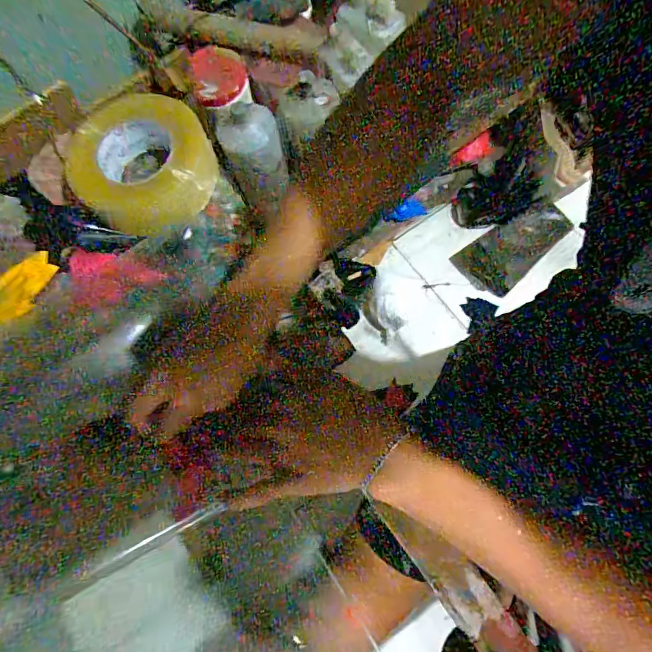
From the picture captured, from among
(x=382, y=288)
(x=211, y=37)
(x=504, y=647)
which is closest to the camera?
(x=504, y=647)

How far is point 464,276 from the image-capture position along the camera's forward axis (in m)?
1.110

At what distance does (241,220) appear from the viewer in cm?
46.4

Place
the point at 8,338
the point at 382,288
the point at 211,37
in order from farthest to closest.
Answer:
the point at 382,288, the point at 211,37, the point at 8,338

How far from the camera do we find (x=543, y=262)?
1051 millimetres

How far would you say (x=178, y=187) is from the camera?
1.491ft

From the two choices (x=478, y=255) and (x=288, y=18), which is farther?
(x=478, y=255)

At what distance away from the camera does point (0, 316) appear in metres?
0.432

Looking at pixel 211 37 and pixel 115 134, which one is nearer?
pixel 115 134

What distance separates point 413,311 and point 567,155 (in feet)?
1.527

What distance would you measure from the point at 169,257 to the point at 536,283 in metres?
0.908

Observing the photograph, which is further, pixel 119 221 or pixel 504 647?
pixel 119 221

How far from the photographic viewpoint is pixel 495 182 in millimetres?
1010

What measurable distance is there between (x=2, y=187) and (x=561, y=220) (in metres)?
1.055

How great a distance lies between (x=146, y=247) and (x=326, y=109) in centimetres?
31.6

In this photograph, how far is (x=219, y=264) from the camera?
1.474 ft

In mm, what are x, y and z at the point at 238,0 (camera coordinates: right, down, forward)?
(-146, -546, 733)

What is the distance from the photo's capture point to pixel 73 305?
0.436 meters

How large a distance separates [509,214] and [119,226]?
88.5 cm

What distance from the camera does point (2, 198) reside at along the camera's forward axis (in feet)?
1.614

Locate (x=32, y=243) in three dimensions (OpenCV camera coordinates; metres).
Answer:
(-0.310, -0.088, 0.462)

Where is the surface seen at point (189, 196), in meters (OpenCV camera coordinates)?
(-0.144, -0.137, 0.462)

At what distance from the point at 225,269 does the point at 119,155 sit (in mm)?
180
